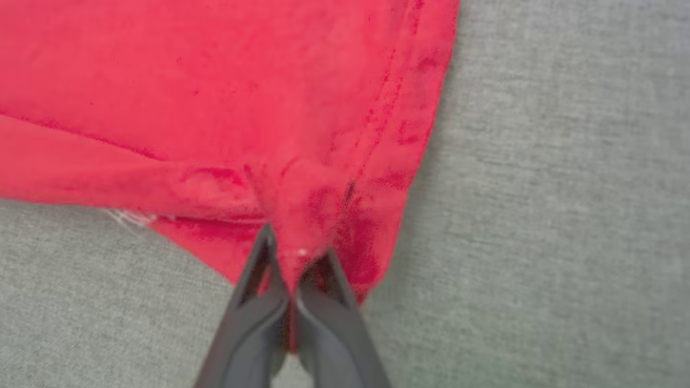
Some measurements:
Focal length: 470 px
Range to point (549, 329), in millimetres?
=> That's 125 millimetres.
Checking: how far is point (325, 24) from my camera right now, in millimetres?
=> 158 millimetres.
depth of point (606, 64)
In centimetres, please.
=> Around 14.6 centimetres.
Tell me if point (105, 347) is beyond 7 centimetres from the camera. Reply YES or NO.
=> YES
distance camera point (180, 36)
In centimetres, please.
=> Close to 16.4 centimetres.
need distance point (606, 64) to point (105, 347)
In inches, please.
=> About 6.9 inches.
